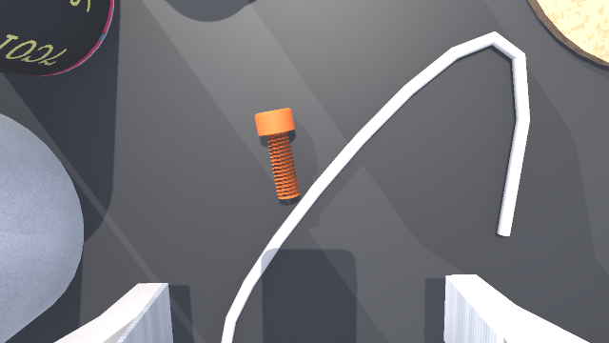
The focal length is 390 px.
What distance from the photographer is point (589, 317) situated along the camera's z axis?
0.15 meters

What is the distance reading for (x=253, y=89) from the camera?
0.13 metres

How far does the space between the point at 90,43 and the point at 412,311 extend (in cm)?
14.3

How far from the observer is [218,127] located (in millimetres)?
135

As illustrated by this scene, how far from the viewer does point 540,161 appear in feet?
0.45

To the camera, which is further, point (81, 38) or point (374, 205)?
point (374, 205)

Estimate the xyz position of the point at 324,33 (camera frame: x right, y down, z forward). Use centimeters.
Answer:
(0.7, -4.6, 13.0)

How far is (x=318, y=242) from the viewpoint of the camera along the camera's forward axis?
0.14 m

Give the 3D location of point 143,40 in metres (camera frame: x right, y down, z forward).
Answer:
(-0.054, -0.044, 0.130)

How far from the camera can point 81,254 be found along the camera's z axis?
0.14 metres

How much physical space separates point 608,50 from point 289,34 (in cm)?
10.4

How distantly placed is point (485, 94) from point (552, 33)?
29 millimetres

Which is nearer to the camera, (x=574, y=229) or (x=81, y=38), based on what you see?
(x=81, y=38)

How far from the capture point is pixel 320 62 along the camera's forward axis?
131mm

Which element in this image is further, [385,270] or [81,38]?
[385,270]

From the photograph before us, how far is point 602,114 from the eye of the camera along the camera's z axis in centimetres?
13.4

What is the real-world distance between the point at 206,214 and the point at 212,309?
0.119ft

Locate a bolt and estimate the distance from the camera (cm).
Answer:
(280,149), 12.7 cm
